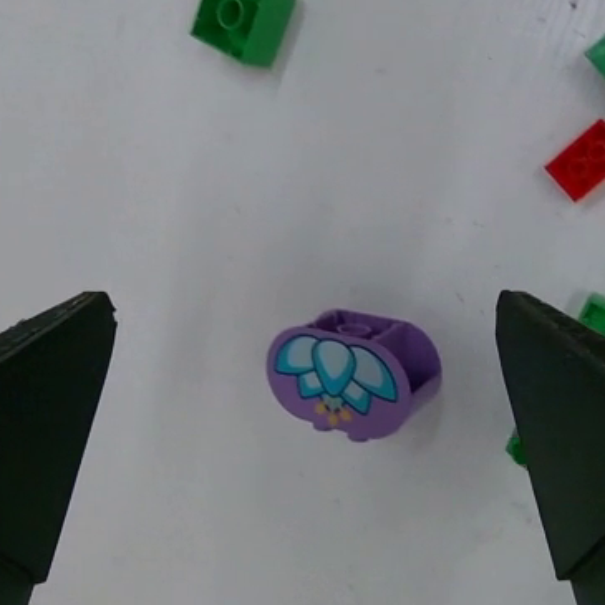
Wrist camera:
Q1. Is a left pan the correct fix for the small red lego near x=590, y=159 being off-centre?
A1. no

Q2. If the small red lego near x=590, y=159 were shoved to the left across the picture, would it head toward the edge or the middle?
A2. the middle

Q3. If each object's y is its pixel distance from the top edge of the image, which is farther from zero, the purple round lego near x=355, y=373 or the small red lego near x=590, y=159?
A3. the purple round lego

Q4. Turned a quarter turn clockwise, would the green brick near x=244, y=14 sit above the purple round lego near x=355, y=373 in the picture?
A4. yes

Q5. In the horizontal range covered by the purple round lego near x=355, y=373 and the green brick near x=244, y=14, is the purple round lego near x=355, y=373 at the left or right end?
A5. right

